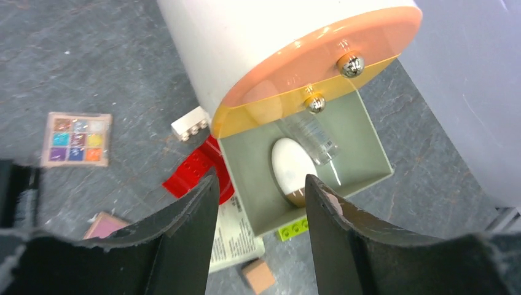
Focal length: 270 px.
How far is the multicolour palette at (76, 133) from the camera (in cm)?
36.2
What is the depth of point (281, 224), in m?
0.304
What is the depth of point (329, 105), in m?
0.398
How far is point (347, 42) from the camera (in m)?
0.193
